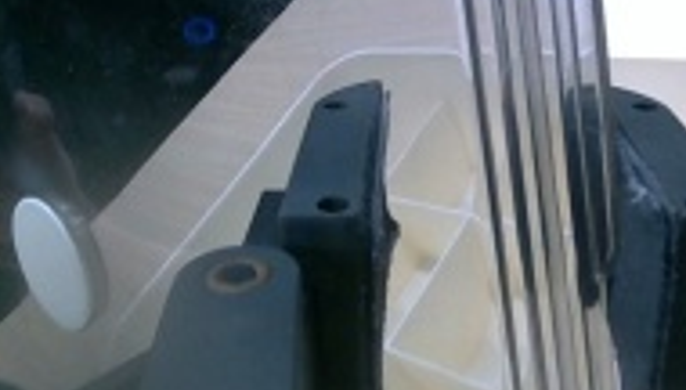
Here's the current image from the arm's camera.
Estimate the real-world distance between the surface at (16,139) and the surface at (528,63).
About 8.0 inches.
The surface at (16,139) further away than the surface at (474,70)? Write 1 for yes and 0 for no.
1
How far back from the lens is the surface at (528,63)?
About 3.4 inches.
